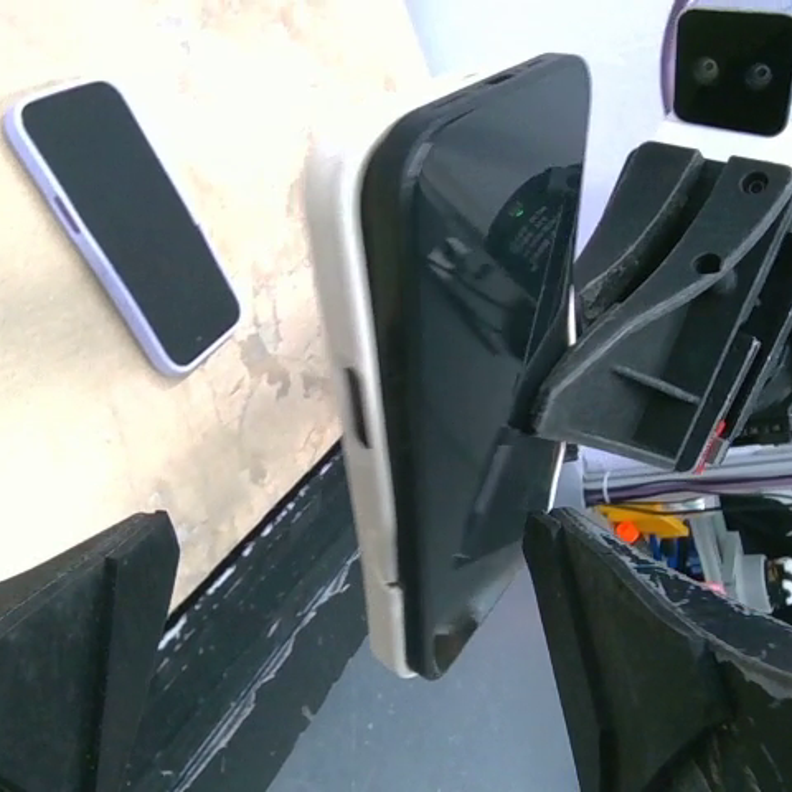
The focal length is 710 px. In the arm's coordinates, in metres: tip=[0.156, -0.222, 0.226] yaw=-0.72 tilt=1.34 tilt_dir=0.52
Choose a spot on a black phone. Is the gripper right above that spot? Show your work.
Black phone: at (476, 330)
Going straight down, the gripper lands at: (356, 522)
Gap right in the image ≈ -0.003 m
Gap up in the image ≈ 0.034 m
Image right, in the arm's axes = (cos(yaw), sin(yaw)) = (cos(-0.72), sin(-0.72)) = (0.752, -0.659)
Image up, in the arm's axes = (-sin(yaw), cos(yaw)) = (0.659, 0.752)
Move = gap right · image right + gap up · image up = -0.003 · (0.752, -0.659) + 0.034 · (0.659, 0.752) = (0.020, 0.028) m
Target = tip + move = (0.156, -0.222) + (0.020, 0.028) = (0.176, -0.194) m
Distance to move = √(0.020² + 0.028²) = 0.034 m
Lined up (within 0.02 m)? 0.034 ≥ 0.02, so no
